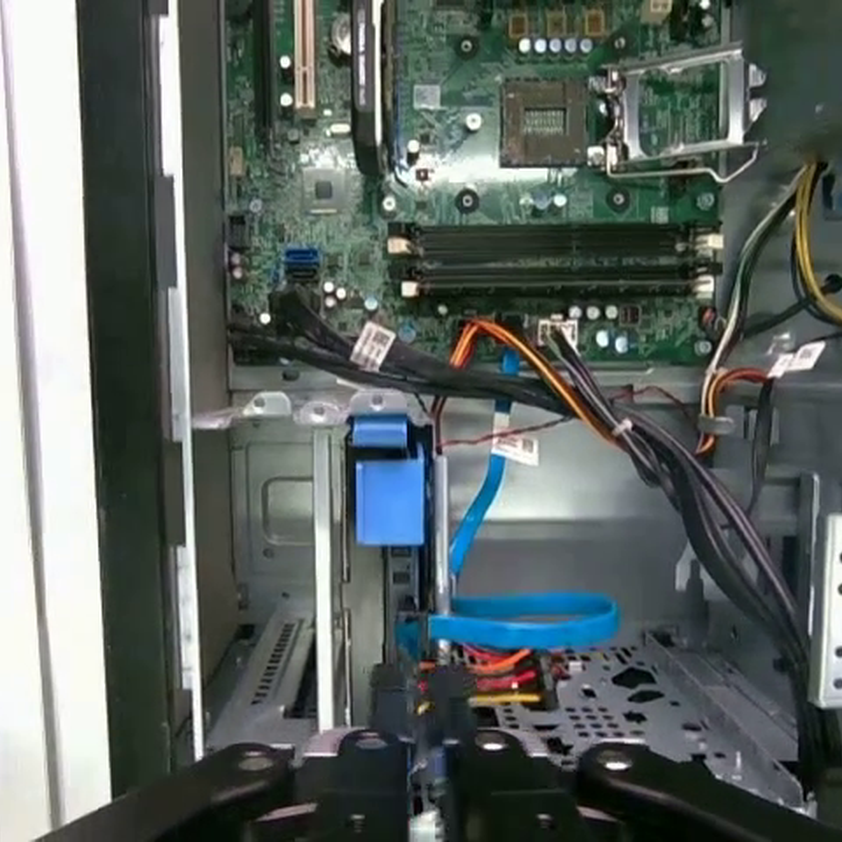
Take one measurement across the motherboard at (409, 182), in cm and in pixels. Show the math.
Physical size ≈ 24.3 cm
Edges: (227, 182), (716, 182)
Apparent size = 716 - 227 = 489 px
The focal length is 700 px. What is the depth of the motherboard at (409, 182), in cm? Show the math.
Distance from the camera = focal length × physical size / apparent size = 700 × 24.3 / 489 = 34.8 cm
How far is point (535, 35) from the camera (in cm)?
33.9
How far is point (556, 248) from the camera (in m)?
0.340
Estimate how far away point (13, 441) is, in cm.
38.0
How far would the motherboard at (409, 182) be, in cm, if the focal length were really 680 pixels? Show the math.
Distance from the camera = focal length × physical size / apparent size = 680 × 24.3 / 489 = 33.8 cm
